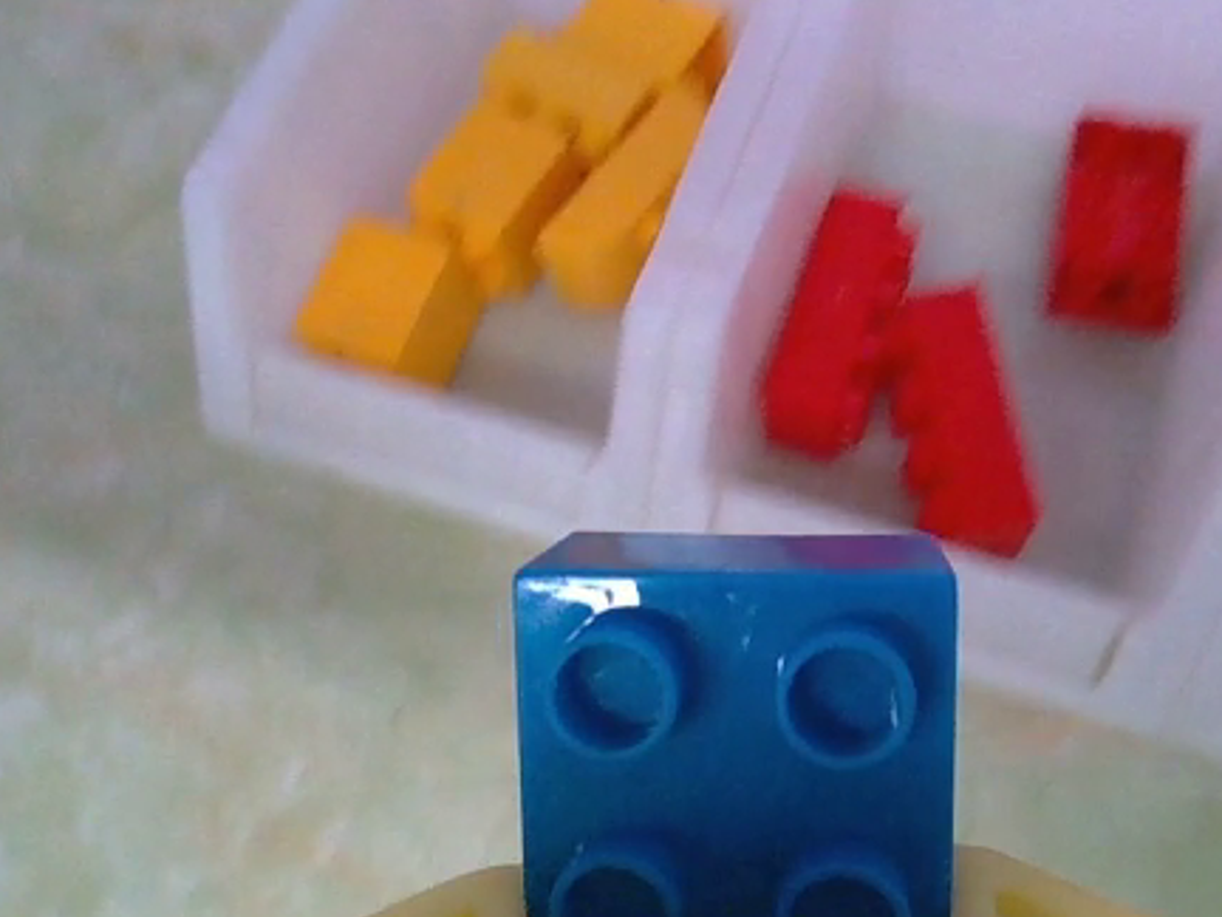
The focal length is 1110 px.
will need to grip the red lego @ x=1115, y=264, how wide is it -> 1.2 inches
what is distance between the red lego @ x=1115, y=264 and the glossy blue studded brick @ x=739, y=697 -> 9.6 inches
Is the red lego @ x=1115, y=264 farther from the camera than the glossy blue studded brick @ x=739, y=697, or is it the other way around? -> the red lego
